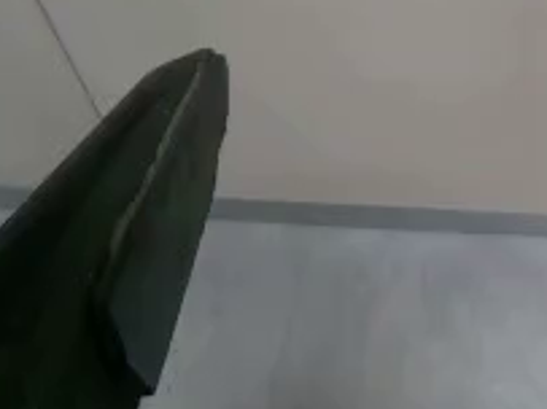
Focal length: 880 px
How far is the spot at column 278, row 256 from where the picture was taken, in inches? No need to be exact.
Approximately 32 in.

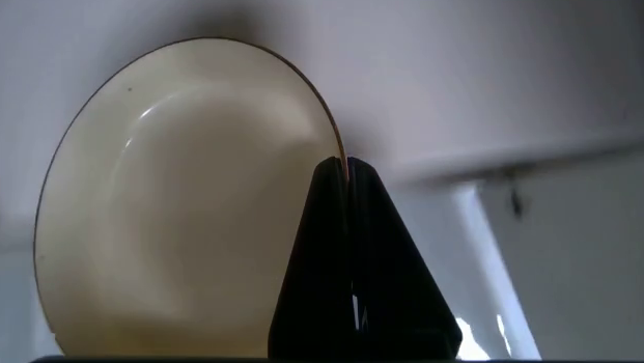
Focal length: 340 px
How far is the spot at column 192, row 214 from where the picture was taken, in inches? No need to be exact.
Approximately 7 in.

